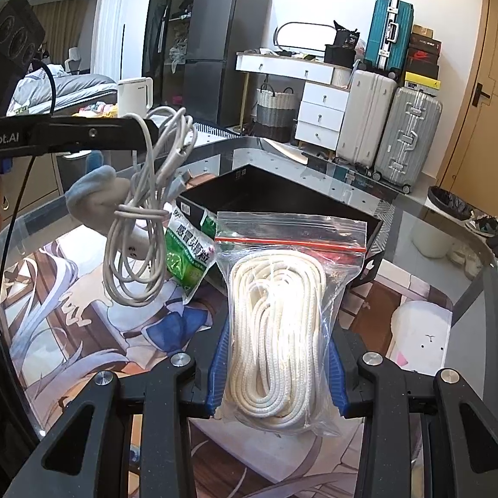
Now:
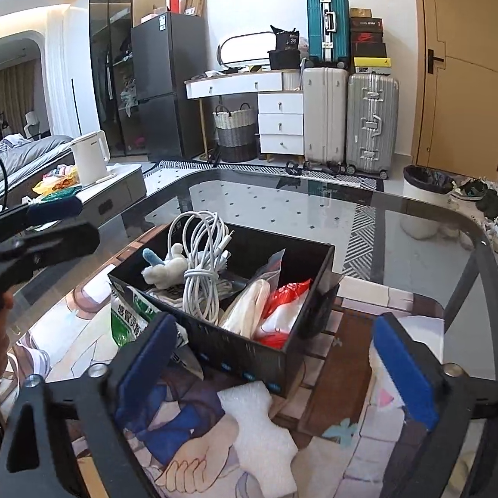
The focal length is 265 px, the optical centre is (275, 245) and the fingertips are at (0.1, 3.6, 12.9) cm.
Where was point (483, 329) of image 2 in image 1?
[479, 340]
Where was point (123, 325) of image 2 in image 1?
[179, 245]
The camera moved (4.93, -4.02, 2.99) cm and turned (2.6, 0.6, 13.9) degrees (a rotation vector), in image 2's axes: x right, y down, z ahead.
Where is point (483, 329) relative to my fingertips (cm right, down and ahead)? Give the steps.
In image 1: (479, 340)
Lens distortion: too large to triangulate
Depth by eye ≈ 22.4 cm
Right of the camera ≈ 24.0 cm
Down from the camera ≈ 9.8 cm
Offset = (right, down, depth) − fingertips = (24.0, 9.8, 22.4) − (0.1, 3.6, 12.9) = (23.9, 6.2, 9.5) cm
Is that point where the fingertips would close? no
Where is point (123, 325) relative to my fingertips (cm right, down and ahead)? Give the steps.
In image 1: (179, 245)
Lens distortion: too large to triangulate
Depth by eye ≈ 20.2 cm
Right of the camera ≈ -13.7 cm
Down from the camera ≈ 7.3 cm
Offset = (right, down, depth) − fingertips = (-13.7, 7.3, 20.2) − (0.1, 3.6, 12.9) = (-13.8, 3.7, 7.3) cm
Is that point where the fingertips would close? no
